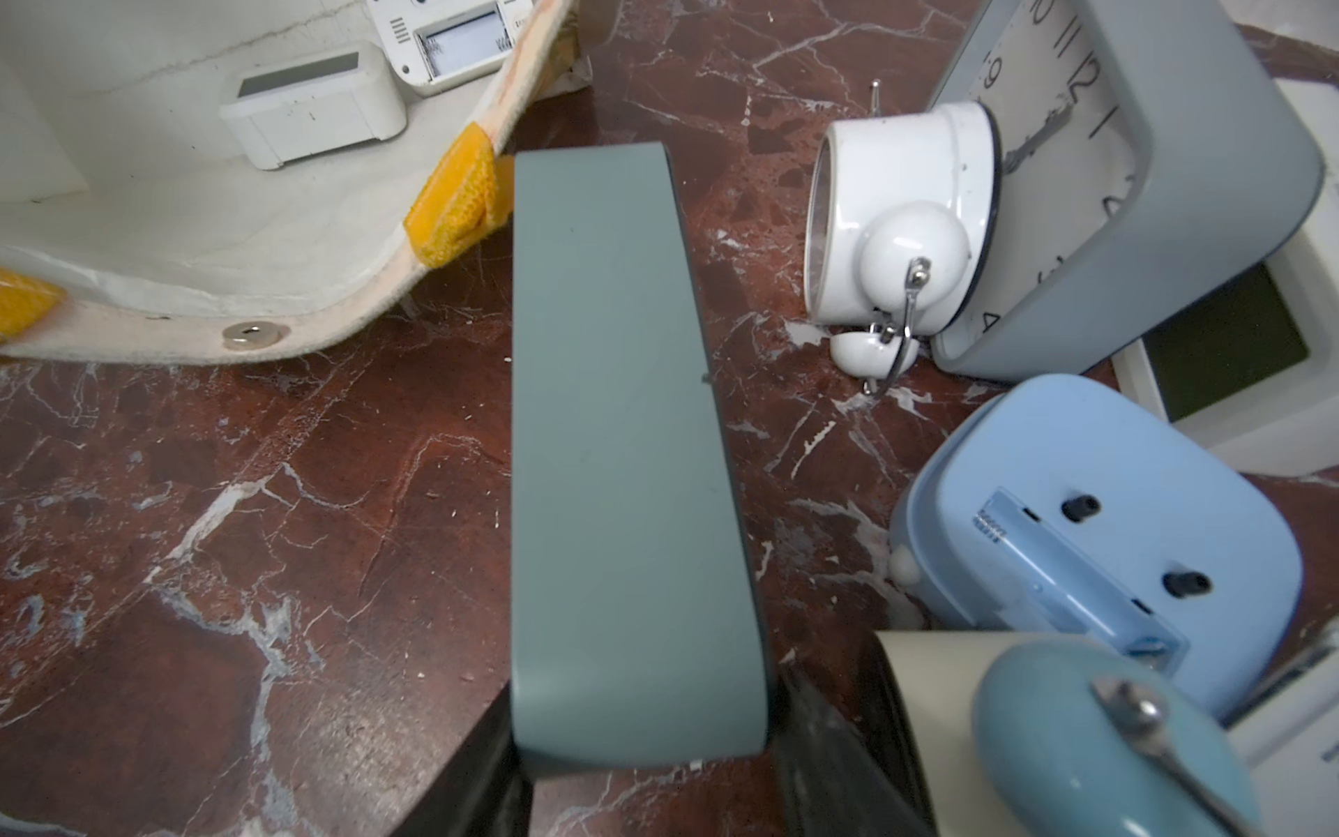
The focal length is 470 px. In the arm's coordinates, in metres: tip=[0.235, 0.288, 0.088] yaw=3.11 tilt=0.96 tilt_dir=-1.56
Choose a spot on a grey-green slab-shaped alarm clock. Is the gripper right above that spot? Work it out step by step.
Grey-green slab-shaped alarm clock: at (1155, 178)
Spot straight below the gripper: (668, 691)
Error right in the picture ~ 0.128 m
Error up in the picture ~ 0.108 m
Picture right, in the arm's axes = (cos(yaw), sin(yaw)) = (cos(3.11), sin(3.11)) = (-1.000, 0.032)
Picture up, in the arm's axes = (-sin(yaw), cos(yaw)) = (-0.032, -1.000)
Move = error right * picture right + error up * picture up = 0.128 * (-1.000, 0.032) + 0.108 * (-0.032, -1.000) = (-0.131, -0.104) m
Goal = tip + move = (0.235, 0.288) + (-0.131, -0.104) = (0.104, 0.184) m
Distance to move = sqrt((-0.131)**2 + (-0.104)**2) = 0.167 m
Lined up (within 0.02 m)? 0.167 >= 0.02, so no
